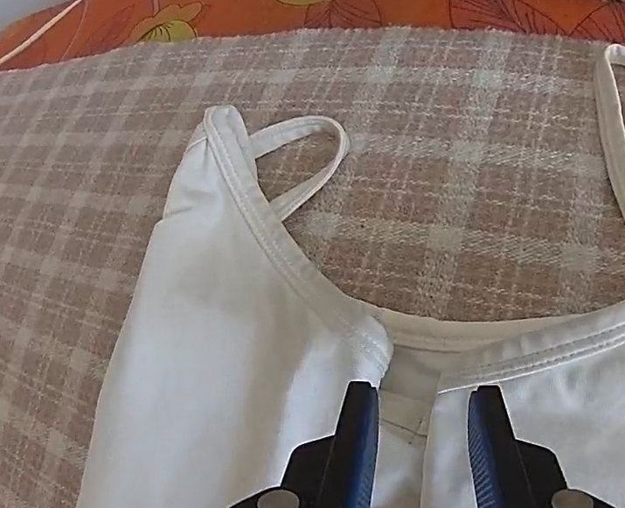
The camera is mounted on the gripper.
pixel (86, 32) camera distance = 14.3 inches
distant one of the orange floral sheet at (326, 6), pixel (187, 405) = the orange floral sheet at (326, 6)
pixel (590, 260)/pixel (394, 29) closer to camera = pixel (590, 260)
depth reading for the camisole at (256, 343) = 7.1 inches
